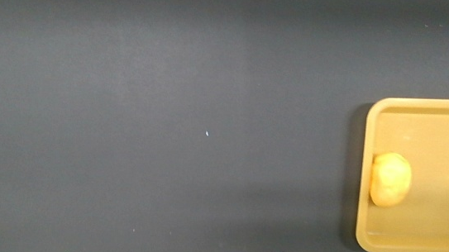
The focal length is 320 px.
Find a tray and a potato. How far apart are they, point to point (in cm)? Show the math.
Tray: at (417, 129), depth ≈ 54.5 cm
Potato: at (390, 168), depth ≈ 50.6 cm
Offset in the image plane ≈ 9.7 cm
Depth offset = 54.5 − 50.6 = 3.9 cm
Distance = √(offset in the image plane² + depth offset²) = √(9.7² + 3.9²) = 10.5 cm
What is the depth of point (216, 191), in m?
0.571
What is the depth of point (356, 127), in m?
0.549
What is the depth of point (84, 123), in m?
0.561
